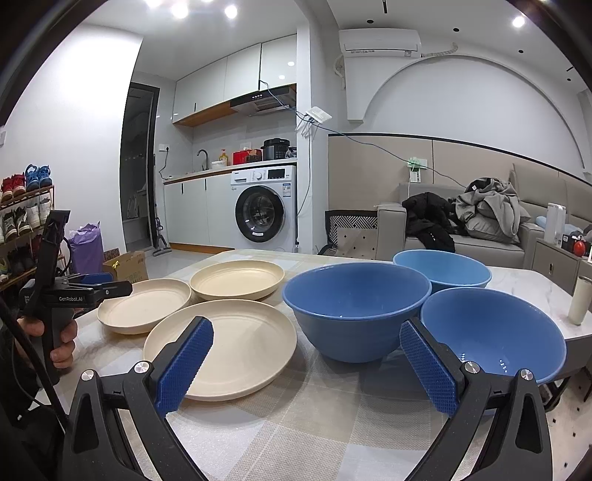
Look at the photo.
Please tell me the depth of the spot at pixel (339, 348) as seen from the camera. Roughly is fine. About 0.2 m.
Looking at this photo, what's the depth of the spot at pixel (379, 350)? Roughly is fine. About 0.2 m.
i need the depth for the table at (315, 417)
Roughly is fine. About 0.2 m.
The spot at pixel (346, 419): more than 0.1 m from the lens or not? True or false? True.
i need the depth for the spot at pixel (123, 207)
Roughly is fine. About 2.6 m.
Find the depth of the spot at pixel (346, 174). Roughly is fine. About 2.3 m.
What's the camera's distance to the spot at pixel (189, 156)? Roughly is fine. About 3.0 m.
